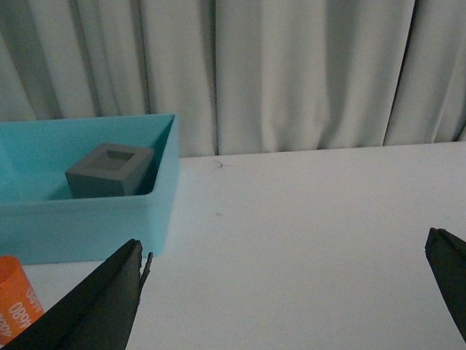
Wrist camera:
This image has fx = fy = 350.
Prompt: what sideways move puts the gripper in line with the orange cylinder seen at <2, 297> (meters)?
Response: 0.236m to the left

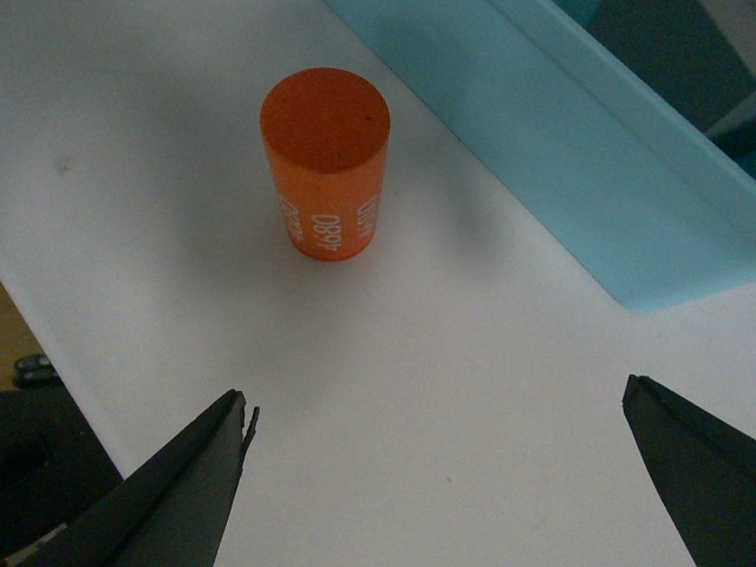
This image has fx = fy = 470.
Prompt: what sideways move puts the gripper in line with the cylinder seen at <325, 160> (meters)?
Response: 0.027m to the left

